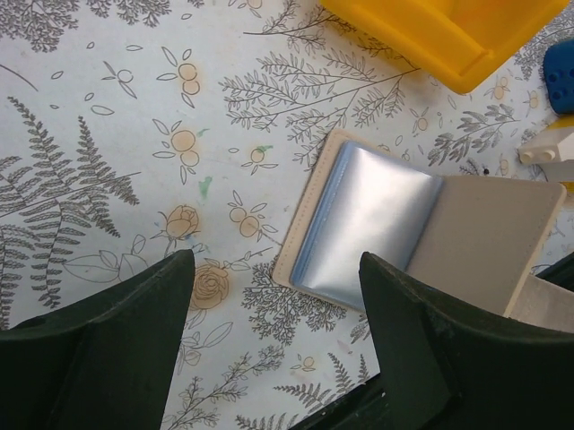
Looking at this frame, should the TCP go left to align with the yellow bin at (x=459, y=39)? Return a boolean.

False

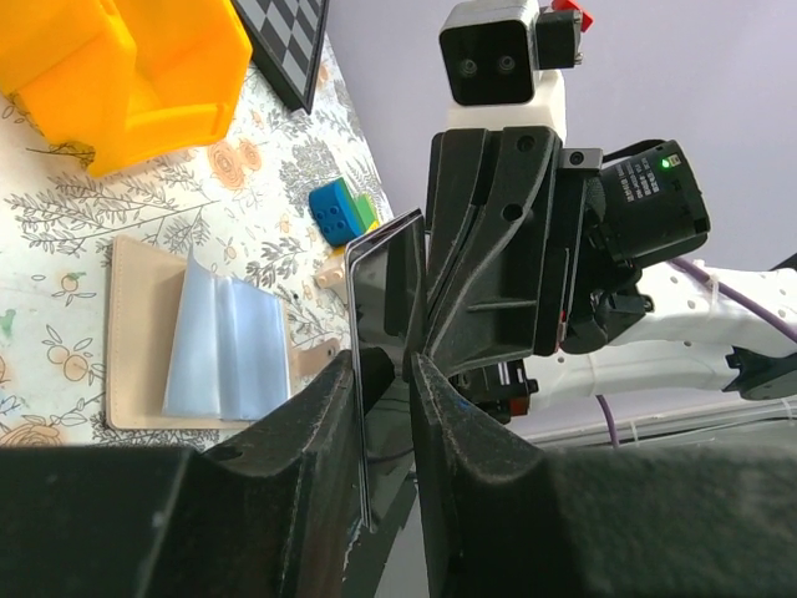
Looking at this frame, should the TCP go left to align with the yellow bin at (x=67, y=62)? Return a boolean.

True

